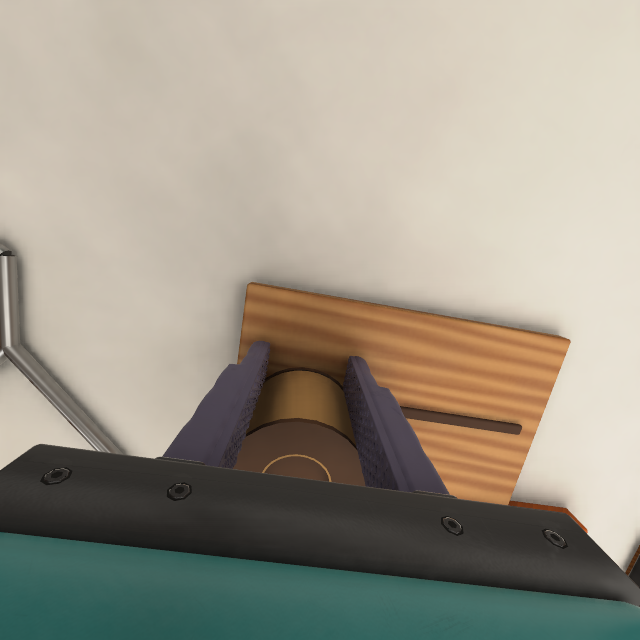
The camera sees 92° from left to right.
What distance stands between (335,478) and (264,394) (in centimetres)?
6.0

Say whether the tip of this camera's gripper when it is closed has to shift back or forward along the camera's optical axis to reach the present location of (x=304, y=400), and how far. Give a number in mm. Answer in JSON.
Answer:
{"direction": "back", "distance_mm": 43}

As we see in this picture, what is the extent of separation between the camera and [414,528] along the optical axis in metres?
0.065

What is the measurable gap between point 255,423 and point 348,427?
4.8 cm

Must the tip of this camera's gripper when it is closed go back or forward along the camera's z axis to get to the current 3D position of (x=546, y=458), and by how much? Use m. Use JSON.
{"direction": "forward", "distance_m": 0.037}

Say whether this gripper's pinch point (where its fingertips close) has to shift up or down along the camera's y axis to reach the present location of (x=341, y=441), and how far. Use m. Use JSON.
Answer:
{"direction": "down", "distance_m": 0.027}

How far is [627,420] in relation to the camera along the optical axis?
23.7 cm

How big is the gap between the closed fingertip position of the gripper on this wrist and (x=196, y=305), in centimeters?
8.5

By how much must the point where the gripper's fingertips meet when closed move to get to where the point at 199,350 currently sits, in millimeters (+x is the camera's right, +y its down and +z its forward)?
(-75, -9, 8)

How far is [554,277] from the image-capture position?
0.209 m

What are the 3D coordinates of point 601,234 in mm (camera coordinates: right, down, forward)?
(186, -56, 203)

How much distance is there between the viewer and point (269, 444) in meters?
0.146

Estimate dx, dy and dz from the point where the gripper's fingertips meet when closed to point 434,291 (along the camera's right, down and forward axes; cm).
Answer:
(8.6, -5.0, 0.3)

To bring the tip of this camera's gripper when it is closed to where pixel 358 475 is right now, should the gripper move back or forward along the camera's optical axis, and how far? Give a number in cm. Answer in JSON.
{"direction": "back", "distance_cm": 5.4}

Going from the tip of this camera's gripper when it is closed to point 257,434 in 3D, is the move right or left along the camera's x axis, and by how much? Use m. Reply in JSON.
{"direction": "left", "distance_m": 0.021}

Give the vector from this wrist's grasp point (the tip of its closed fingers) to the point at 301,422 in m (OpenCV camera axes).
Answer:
(0.000, 0.017, -0.063)

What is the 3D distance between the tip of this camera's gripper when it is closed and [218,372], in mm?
65

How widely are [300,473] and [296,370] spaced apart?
62 mm

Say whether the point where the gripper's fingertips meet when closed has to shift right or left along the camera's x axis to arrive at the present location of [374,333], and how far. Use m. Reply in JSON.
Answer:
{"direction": "right", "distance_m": 0.044}

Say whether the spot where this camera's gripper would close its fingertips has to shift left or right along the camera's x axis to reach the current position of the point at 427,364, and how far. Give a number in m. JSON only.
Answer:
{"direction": "right", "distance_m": 0.081}
